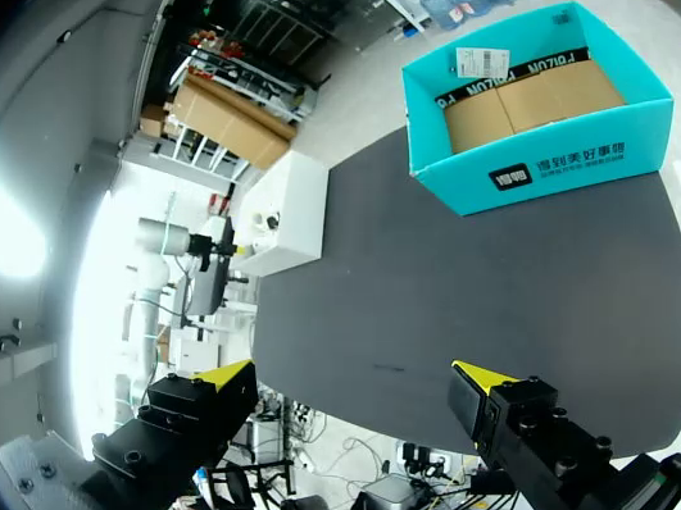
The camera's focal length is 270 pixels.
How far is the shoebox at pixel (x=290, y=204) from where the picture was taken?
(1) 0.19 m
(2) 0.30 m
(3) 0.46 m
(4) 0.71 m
(4)
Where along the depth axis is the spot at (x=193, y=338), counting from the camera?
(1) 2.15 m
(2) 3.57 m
(2)
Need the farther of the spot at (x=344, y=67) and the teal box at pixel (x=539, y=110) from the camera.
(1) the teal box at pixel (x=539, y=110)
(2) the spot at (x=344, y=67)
(2)
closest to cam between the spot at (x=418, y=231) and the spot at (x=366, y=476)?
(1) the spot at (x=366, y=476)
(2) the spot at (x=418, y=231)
(2)
